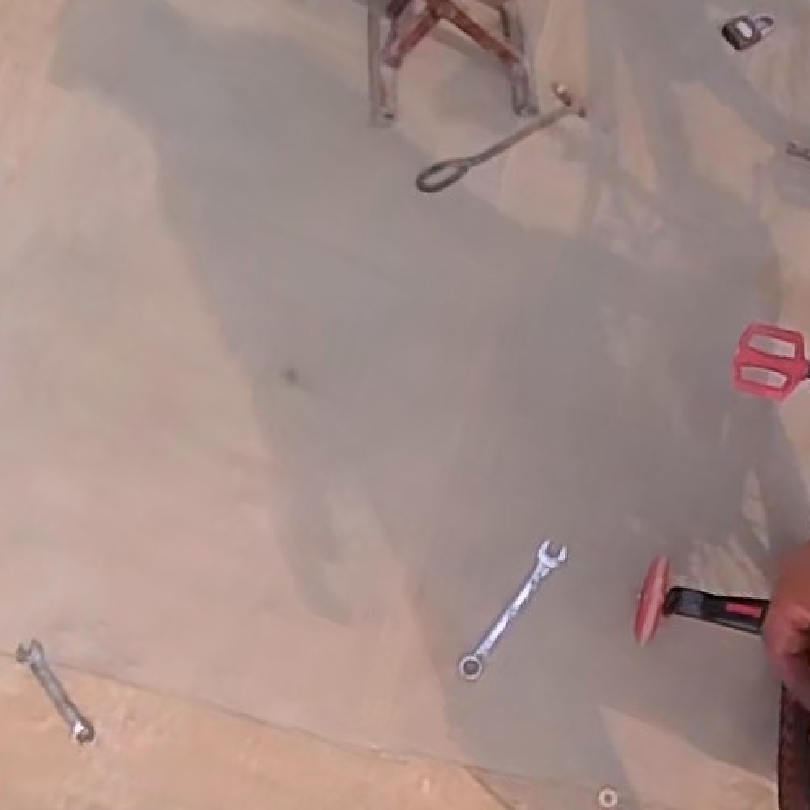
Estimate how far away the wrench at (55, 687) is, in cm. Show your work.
Edge pixels: (23, 643), (87, 743)
Actual size across the line of sight ≈ 14.5 cm
Apparent size = √((87 − 23)² + (743 − 643)²) = 119 px
Focal length ≈ 980 px
Distance from the camera = focal length × actual size ÷ apparent size = 980 × 14.5 ÷ 119 = 119.4 cm
